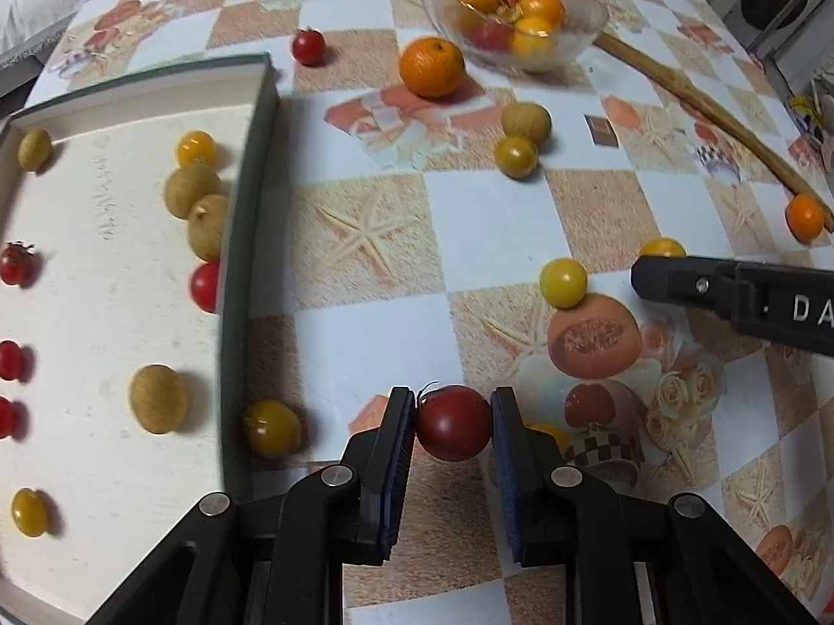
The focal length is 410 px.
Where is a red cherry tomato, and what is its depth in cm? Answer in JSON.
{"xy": [454, 423], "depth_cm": 10.8}
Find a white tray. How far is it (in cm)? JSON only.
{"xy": [121, 267], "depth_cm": 14.4}
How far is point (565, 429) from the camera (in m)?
0.166
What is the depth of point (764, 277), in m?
0.080
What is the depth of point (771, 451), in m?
0.183
